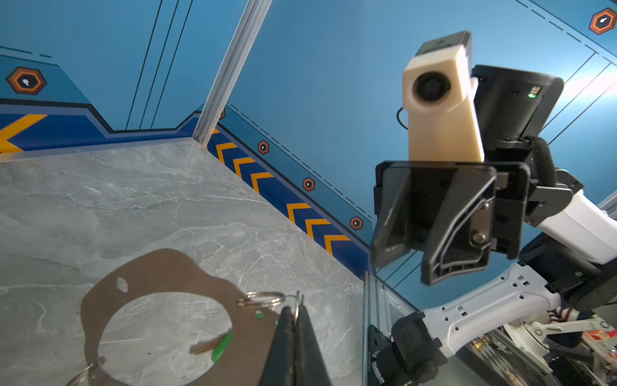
- Guess how far the surface at x=459, y=25 is from the lens. I need it in centimetres.
- ~58.2 cm
- What's the camera depth reading for the surface at x=299, y=131 (centimetres)?
- ~73.3 cm
- depth of the surface at x=352, y=339
I need it in centimetres.
- ~52.0 cm
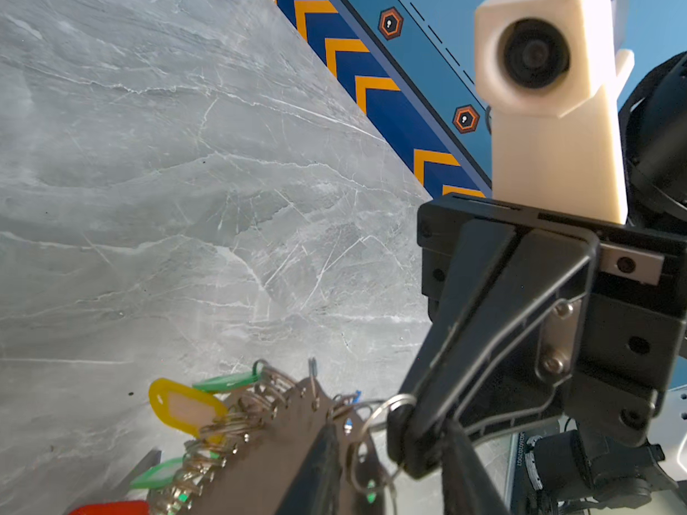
- Guess how far the surface at x=35, y=459 is from the lens. I need it in centimetres.
- ~22.2 cm
- What's the camera depth reading for the surface at x=262, y=230 (centimetres)?
- ~37.5 cm
- depth of the surface at x=638, y=487
I need it in centimetres.
- ~33.7 cm
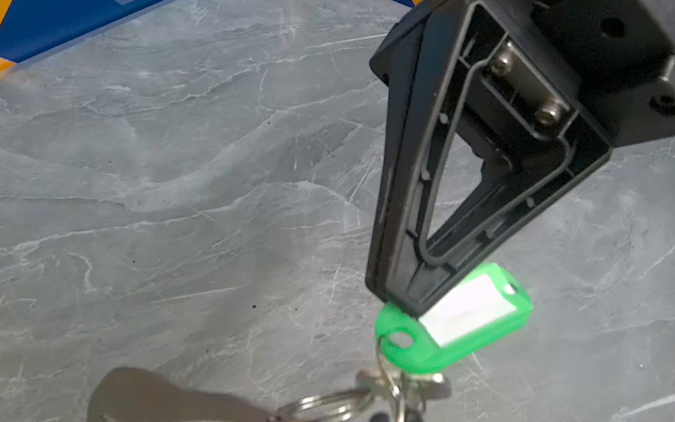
- Guess how far the surface at x=613, y=85 is from the lens. I need it in centimetres.
- ~12.7 cm
- What's the camera depth reading for the surface at x=73, y=40 (centimetres)?
- ~60.1 cm
- depth of the surface at x=160, y=133
I need it in centimetres.
- ~48.6 cm
